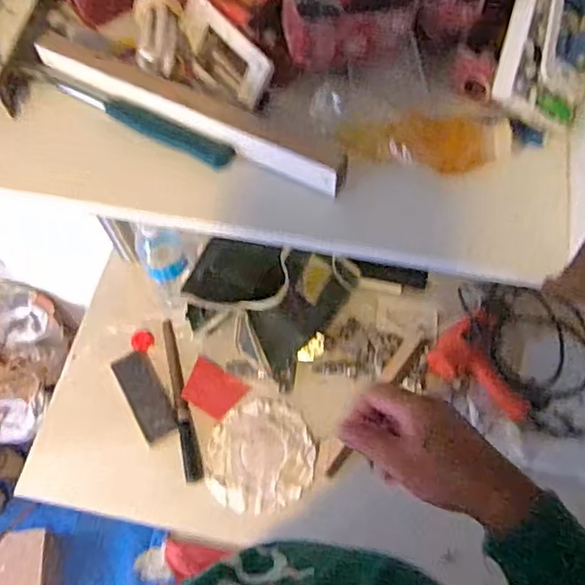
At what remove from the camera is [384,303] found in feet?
3.658

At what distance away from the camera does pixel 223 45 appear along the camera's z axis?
1.798 feet

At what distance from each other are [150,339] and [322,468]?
1.369 feet

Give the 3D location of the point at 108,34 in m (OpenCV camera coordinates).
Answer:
(-0.187, -0.261, 0.595)

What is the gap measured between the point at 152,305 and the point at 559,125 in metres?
0.838

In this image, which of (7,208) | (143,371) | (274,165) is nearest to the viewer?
(274,165)

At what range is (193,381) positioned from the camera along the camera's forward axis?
108.8 centimetres

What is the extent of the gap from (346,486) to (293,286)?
1.139 ft

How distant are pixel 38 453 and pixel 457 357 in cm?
76.7

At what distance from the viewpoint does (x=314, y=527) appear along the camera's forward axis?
969mm

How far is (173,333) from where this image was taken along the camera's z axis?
1125 millimetres

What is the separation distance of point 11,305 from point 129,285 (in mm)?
830

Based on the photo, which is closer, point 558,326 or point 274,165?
point 274,165

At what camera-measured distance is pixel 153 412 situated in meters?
1.051

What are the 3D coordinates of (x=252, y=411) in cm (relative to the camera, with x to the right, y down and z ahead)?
(-7.2, 21.4, 105.3)

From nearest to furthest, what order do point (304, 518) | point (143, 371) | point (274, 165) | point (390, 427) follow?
point (390, 427) < point (274, 165) < point (304, 518) < point (143, 371)

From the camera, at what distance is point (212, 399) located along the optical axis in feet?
3.581

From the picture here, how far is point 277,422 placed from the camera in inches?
40.99

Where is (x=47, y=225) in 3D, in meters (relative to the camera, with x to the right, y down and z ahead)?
(-0.714, -0.195, 1.713)

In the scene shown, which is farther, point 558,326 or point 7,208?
point 7,208

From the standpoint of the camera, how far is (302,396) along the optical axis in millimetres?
1065

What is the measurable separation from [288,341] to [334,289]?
12.4 centimetres

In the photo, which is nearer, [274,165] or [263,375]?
[274,165]
